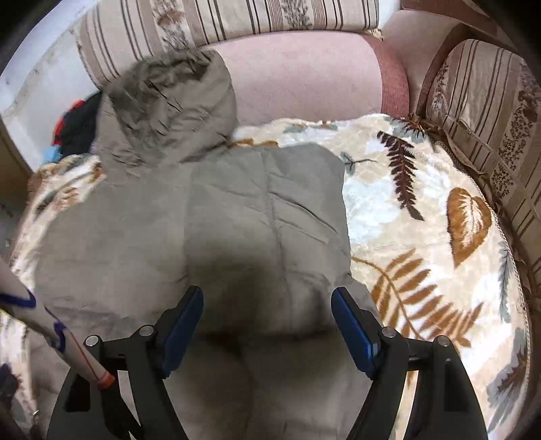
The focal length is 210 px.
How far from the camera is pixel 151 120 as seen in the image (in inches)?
12.39

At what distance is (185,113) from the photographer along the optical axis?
264 mm

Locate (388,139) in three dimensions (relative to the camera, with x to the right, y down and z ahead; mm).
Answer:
(218, -170, 300)

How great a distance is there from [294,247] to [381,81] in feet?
1.438

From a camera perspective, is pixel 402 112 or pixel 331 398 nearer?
pixel 331 398

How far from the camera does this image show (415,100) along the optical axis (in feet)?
1.088

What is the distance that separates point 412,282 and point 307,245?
0.136 metres

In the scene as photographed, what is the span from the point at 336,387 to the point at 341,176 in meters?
0.188

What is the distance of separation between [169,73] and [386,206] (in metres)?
0.432

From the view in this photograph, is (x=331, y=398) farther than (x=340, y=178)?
No

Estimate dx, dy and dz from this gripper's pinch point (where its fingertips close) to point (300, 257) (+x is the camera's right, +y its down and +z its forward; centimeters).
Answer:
(2.2, -2.0, 1.5)

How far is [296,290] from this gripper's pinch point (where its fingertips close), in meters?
0.020

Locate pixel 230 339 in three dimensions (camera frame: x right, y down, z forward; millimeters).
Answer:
(-28, 79, 140)

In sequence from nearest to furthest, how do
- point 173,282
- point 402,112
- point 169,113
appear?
point 173,282 < point 169,113 < point 402,112

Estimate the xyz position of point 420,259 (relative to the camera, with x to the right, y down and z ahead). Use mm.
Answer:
(175, 30, 189)

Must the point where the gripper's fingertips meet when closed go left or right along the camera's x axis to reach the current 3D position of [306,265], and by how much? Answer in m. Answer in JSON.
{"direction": "right", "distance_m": 0.026}

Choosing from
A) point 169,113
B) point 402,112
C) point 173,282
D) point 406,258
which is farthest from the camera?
point 402,112

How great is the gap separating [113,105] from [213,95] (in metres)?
0.198

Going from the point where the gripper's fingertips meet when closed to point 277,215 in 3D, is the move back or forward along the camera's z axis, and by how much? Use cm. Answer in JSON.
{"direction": "forward", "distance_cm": 3.0}

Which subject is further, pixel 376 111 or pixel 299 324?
pixel 376 111

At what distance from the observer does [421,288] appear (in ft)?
0.566

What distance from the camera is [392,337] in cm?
6.4

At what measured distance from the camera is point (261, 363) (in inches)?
5.20

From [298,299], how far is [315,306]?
0.044 feet

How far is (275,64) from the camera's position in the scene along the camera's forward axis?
1.015 ft

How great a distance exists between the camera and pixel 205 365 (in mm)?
134

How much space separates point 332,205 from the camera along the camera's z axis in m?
0.171
